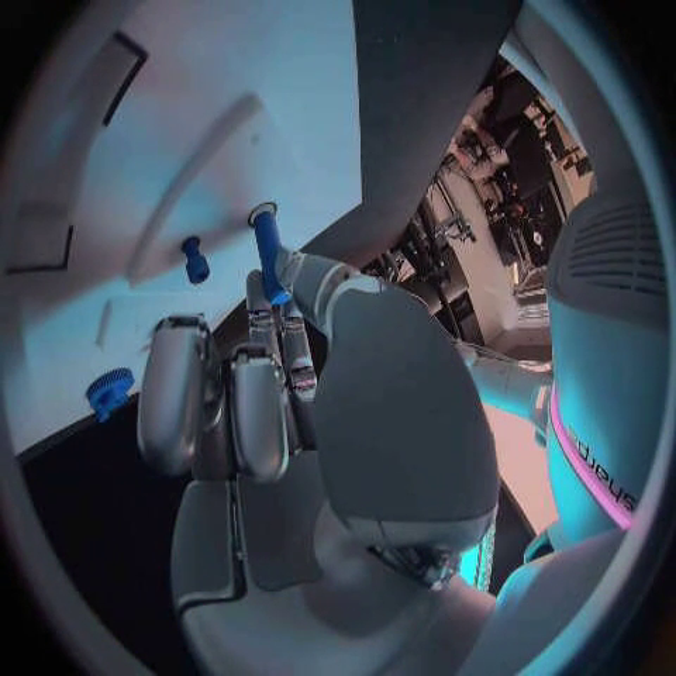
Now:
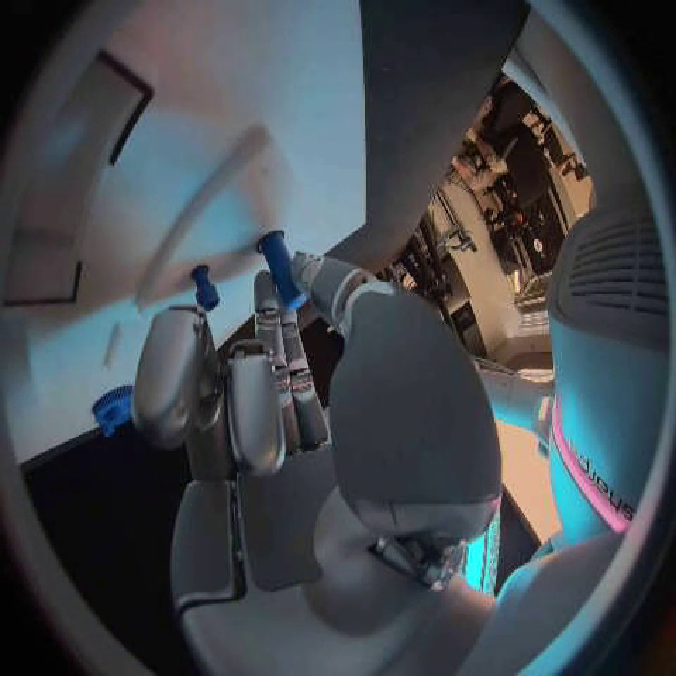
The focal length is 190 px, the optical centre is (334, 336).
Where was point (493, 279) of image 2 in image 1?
[492, 270]
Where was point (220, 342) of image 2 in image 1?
[215, 324]
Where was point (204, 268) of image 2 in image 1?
[195, 240]
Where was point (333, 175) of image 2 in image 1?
[326, 148]
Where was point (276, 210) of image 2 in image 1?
[268, 181]
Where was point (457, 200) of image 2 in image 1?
[456, 189]
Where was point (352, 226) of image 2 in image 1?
[349, 204]
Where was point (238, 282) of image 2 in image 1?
[229, 255]
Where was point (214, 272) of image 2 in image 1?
[205, 244]
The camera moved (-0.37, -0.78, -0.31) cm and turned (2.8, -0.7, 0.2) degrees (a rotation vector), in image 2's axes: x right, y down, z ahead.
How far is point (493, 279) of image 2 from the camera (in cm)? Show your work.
Same point in image 1: (492, 270)
Lens distortion: too large to triangulate
Estimated depth: about 209.5 cm
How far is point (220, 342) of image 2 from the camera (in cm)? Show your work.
Same point in image 1: (215, 324)
Lens distortion: too large to triangulate
Estimated depth: about 24.2 cm
